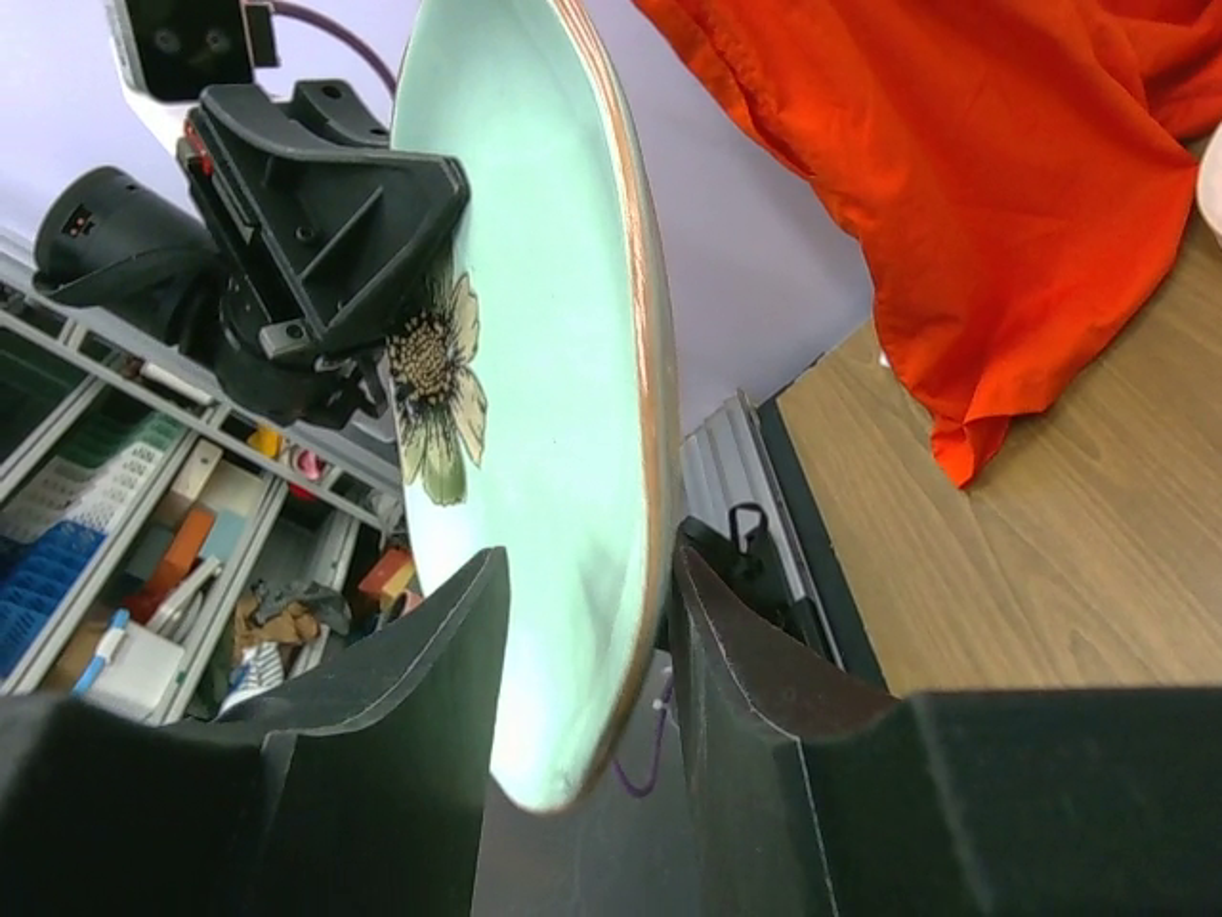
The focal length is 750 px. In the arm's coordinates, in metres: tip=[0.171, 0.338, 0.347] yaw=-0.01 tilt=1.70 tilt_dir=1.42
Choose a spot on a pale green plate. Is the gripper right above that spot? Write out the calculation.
Pale green plate: at (537, 371)
Where the gripper would land: (601, 572)
Offset right in the image ~ -0.001 m
Offset up in the image ~ 0.053 m
Image right, in the arm's axes = (cos(yaw), sin(yaw)) = (cos(-0.01), sin(-0.01)) = (1.000, -0.010)
Image up, in the arm's axes = (-sin(yaw), cos(yaw)) = (0.010, 1.000)
Move = offset right * image right + offset up * image up = -0.001 * (1.000, -0.010) + 0.053 * (0.010, 1.000) = (0.000, 0.053) m
Target = tip + move = (0.171, 0.338) + (0.000, 0.053) = (0.171, 0.391) m
Length of the move = sqrt(0.000**2 + 0.053**2) = 0.053 m
Lined up (within 0.02 m)? 0.053 >= 0.02, so no
